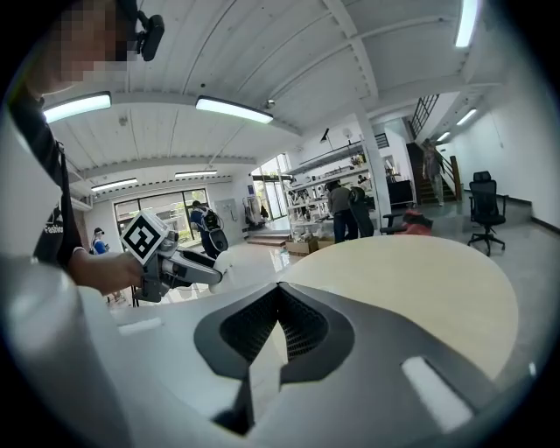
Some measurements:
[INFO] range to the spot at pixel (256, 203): 553.7 centimeters
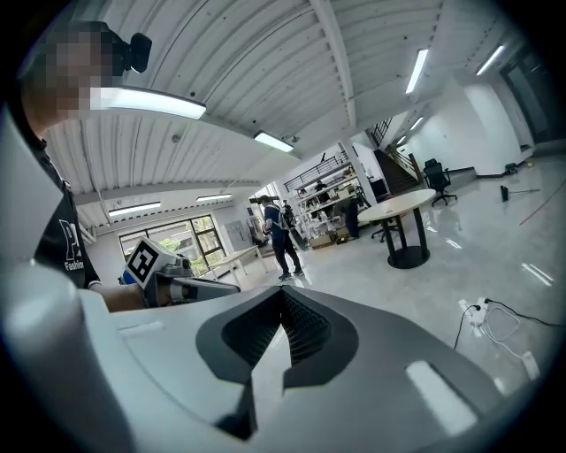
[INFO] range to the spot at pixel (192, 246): 430.2 centimeters
